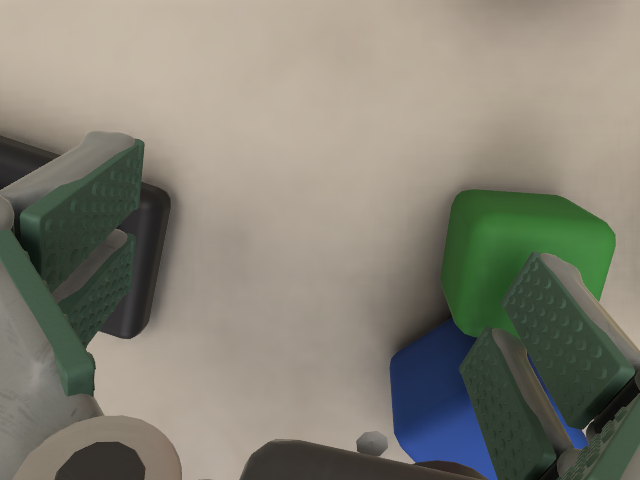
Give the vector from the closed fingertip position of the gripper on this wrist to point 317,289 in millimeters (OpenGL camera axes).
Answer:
(-2, -16, -85)

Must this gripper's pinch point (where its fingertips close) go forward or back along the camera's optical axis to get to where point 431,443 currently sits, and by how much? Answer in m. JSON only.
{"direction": "forward", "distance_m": 0.035}

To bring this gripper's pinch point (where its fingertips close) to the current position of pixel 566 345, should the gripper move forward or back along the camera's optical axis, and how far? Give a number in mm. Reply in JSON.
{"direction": "back", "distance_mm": 29}

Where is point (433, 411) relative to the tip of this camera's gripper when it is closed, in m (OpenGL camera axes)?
(0.043, -0.057, -0.035)

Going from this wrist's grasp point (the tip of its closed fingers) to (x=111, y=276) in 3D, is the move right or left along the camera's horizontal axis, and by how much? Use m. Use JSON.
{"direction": "left", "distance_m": 0.057}

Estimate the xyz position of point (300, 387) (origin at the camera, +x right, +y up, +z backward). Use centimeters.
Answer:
(-1.1, -8.0, -24.2)

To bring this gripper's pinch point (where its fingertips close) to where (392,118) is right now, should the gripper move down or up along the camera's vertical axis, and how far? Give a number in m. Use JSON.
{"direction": "up", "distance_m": 0.061}

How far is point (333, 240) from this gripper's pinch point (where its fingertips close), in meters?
0.08

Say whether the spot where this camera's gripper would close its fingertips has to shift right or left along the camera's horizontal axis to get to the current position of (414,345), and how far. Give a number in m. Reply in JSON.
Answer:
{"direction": "right", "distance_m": 0.045}

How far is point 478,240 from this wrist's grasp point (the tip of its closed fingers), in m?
0.06

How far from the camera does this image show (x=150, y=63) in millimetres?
193

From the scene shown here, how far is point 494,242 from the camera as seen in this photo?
152 mm

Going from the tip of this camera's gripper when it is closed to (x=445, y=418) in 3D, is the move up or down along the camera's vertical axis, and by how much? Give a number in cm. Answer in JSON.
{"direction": "down", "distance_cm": 5.9}

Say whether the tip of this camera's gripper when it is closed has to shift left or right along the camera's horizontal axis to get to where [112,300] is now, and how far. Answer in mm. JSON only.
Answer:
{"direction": "left", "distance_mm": 60}

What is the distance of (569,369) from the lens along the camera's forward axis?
104mm

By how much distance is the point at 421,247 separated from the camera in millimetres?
208

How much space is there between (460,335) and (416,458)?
0.05 meters

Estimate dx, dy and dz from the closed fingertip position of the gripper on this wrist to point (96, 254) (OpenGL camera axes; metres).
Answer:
(-0.060, 0.005, 0.017)

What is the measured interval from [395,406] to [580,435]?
7.0cm

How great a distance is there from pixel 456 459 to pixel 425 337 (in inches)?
2.22
